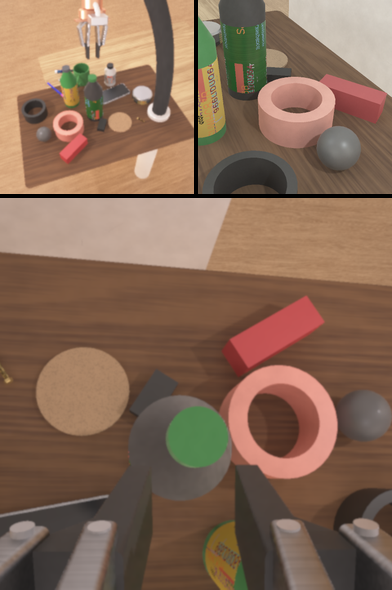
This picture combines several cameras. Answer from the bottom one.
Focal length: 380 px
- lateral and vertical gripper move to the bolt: Left by 195 mm; up by 22 mm
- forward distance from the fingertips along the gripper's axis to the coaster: 278 mm
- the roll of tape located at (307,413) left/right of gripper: Right
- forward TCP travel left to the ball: 266 mm
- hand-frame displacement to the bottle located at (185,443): Left by 4 mm; up by 2 mm; forward by 63 mm
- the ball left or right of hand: Right
